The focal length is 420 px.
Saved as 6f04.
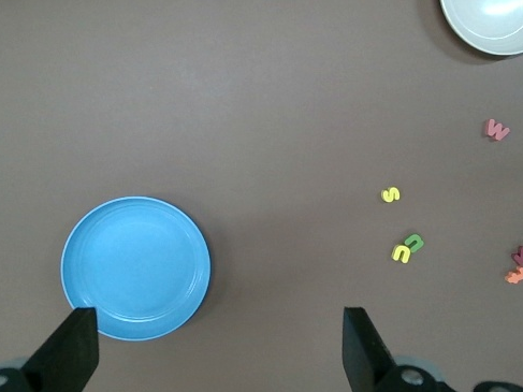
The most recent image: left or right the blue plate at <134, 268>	Left
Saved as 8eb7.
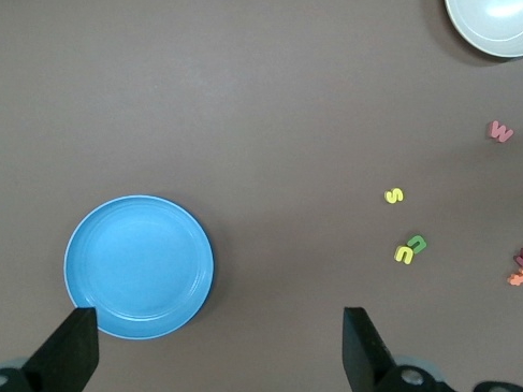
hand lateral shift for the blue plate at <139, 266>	Left 14.2 cm
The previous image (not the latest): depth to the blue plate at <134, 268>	57.9 cm
